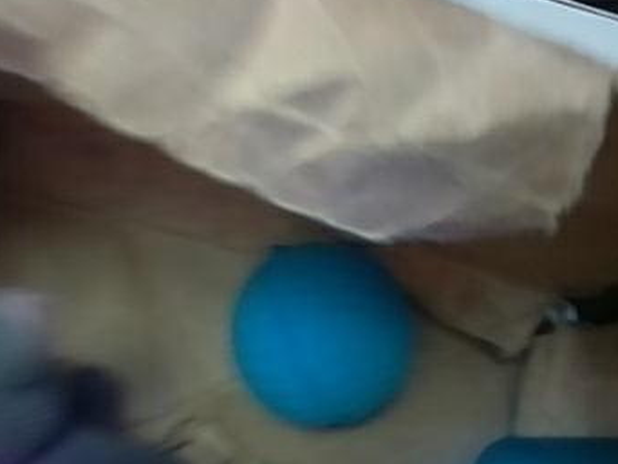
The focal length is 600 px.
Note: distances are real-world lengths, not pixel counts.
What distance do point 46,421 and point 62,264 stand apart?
5.7 centimetres

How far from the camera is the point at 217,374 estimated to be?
5.63 inches

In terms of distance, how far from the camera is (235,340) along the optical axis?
0.127 m

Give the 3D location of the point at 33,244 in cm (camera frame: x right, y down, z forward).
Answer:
(-7.1, 0.3, 14.7)

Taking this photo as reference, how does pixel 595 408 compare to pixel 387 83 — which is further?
pixel 595 408

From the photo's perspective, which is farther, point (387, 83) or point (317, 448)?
point (317, 448)

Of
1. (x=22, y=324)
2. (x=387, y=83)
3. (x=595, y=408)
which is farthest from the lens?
(x=595, y=408)

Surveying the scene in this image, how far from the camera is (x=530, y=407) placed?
0.474 feet

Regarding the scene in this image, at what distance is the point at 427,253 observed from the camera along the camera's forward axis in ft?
0.458

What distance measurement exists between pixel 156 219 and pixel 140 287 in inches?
0.73

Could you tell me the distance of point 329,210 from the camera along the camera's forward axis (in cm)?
6.1

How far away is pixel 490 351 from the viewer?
155mm

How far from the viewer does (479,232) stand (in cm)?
6.7

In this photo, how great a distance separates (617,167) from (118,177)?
0.383 ft

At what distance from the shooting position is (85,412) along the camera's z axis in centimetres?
13.4

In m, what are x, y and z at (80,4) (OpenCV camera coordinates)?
(-0.019, -0.019, 0.048)

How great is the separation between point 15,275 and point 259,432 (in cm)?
7.3

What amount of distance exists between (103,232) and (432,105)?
114 mm

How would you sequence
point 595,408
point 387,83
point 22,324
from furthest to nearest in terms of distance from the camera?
point 595,408 > point 22,324 > point 387,83

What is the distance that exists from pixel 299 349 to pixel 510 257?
0.047m

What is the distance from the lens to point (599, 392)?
0.136 m

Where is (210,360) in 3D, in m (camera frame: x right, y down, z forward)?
(-0.024, 0.031, 0.144)

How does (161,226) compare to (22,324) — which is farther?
(161,226)
